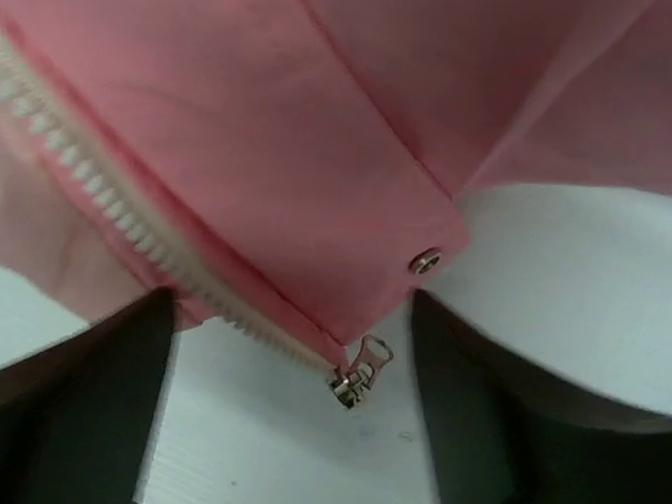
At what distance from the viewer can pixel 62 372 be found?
0.087m

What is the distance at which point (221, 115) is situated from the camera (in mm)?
106

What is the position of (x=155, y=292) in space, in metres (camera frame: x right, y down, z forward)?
(-0.044, 0.010, 0.137)

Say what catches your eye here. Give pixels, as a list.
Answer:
- metal snap (425,260)
- metal zipper slider (356,374)

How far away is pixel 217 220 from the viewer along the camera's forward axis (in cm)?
11.7

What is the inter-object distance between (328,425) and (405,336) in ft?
0.171

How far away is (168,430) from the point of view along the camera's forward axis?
9.39 inches

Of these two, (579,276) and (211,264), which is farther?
(579,276)

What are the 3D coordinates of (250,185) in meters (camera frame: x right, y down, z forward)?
(-0.018, -0.014, 0.116)

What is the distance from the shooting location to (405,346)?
204 millimetres

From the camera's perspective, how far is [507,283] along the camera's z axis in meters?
0.188

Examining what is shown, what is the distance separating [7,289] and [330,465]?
150 millimetres

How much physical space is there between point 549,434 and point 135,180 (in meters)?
0.081

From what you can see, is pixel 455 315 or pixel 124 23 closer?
pixel 124 23

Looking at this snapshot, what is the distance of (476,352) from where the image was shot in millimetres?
101

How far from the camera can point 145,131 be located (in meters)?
0.104

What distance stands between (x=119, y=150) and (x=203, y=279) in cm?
3.1

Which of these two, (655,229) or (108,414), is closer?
(108,414)
